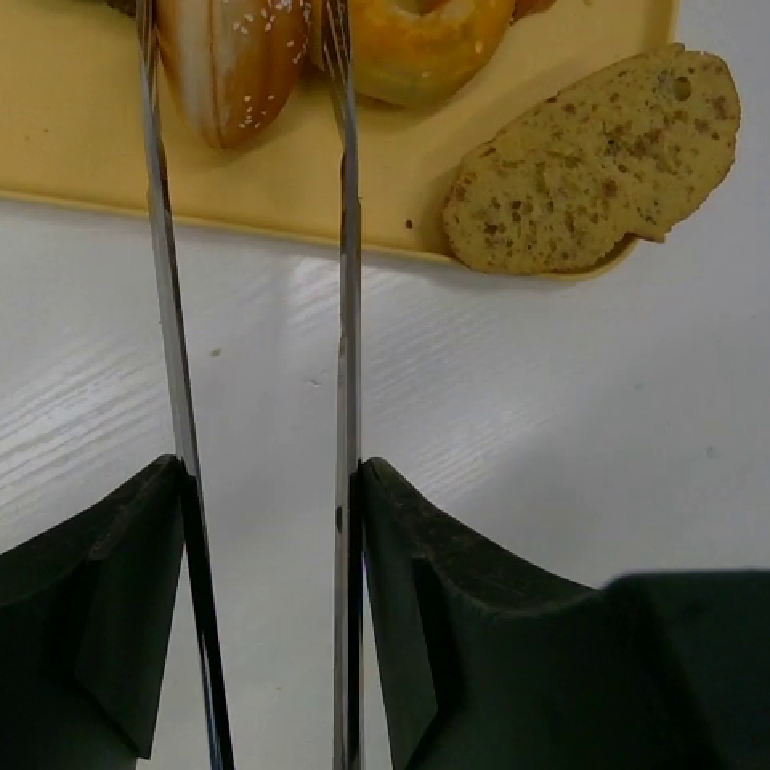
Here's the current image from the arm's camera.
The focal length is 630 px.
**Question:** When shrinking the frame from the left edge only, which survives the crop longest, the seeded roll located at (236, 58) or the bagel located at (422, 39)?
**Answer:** The bagel.

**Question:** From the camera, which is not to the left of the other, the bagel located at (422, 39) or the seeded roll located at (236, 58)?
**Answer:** The bagel.

